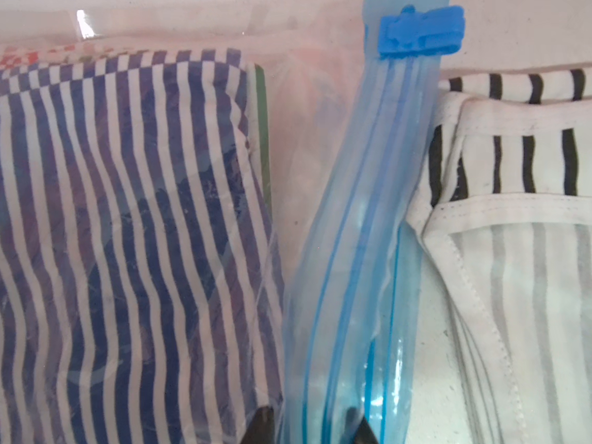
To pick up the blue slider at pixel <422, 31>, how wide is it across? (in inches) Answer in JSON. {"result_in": 0.7}
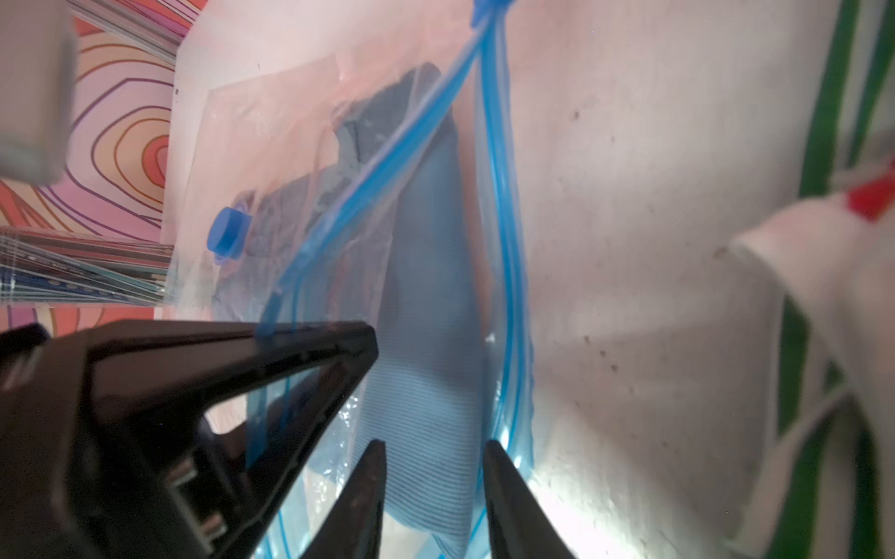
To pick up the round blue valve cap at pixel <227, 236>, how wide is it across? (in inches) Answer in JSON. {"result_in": 1.1}
